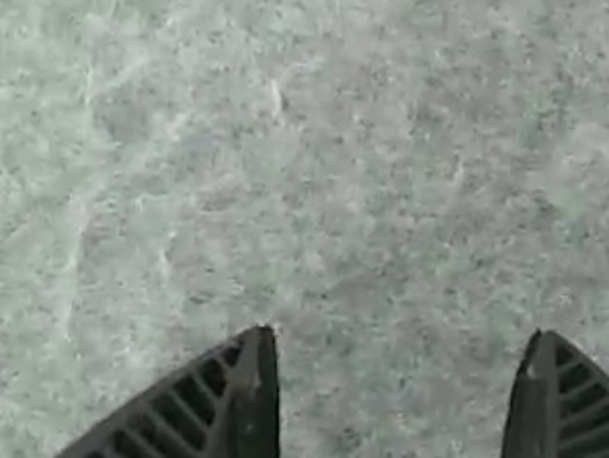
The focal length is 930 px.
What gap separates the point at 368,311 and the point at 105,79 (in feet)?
0.24

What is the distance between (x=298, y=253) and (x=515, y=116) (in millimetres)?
56

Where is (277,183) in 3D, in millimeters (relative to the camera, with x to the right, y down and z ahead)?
(-6, -9, 194)

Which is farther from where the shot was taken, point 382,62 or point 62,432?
point 382,62

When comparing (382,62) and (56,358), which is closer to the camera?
(56,358)

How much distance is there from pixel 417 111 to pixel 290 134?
2.8 centimetres

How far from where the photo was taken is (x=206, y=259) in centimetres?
18.9

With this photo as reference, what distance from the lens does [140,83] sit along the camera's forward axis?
19.9 centimetres

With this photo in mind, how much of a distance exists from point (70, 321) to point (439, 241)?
76 mm

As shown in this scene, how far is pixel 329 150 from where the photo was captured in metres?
0.20

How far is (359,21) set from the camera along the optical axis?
0.673 feet

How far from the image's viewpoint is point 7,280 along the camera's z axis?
0.613 feet

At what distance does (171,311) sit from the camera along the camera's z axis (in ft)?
0.61

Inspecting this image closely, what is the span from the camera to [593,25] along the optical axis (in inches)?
8.12

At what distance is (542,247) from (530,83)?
37mm

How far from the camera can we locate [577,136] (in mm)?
199

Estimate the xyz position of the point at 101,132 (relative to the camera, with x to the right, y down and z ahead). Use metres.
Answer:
(-0.043, -0.020, 0.196)

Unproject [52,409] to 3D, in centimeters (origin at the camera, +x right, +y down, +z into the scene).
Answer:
(-4.8, 3.4, 18.0)

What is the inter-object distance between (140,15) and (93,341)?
7.2cm

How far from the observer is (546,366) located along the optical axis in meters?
0.12
